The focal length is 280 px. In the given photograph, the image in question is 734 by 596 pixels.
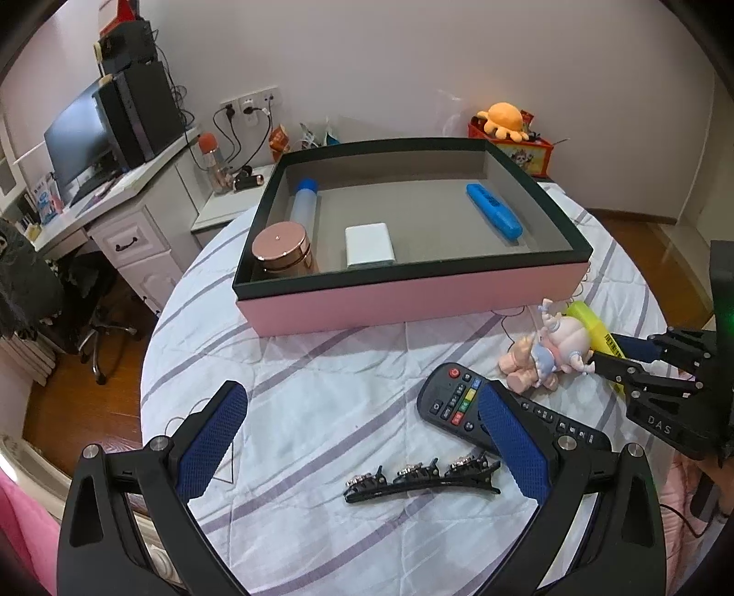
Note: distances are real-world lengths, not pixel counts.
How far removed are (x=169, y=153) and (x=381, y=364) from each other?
1001mm

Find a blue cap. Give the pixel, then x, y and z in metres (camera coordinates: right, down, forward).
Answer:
(307, 185), at (-0.062, -0.137, 0.311)

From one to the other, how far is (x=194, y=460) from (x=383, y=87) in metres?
1.190

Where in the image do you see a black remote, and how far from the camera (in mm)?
(464,408), 159 mm

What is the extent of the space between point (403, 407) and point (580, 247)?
0.194 m

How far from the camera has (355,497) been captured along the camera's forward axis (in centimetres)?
13.3

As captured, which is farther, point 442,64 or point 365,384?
point 442,64

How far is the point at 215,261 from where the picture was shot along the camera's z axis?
0.283 m

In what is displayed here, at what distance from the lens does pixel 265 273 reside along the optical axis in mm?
205

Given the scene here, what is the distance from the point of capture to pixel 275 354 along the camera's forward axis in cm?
20.6

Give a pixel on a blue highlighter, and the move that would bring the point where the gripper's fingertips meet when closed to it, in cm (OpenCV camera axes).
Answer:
(493, 216), offset (14.1, -12.5, 13.4)

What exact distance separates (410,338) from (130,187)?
82.8cm

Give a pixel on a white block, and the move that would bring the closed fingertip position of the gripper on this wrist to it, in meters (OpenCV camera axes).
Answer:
[369,244], offset (0.008, -0.083, 0.105)

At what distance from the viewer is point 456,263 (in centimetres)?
17.5

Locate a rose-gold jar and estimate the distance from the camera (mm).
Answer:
(282, 245), 201 mm

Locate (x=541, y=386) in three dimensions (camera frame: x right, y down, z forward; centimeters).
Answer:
(13.0, 6.1, 16.7)

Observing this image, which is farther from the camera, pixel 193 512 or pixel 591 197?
pixel 591 197

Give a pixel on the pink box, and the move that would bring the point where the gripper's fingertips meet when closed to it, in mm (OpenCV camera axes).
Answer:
[413,298], offset (37, -37, 64)

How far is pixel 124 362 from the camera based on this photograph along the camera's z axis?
1.033 metres

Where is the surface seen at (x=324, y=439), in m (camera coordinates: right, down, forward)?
(-0.023, 0.087, 0.163)

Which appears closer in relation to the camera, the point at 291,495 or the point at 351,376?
the point at 291,495

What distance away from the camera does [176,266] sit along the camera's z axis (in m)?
0.789

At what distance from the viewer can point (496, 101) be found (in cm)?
88.0
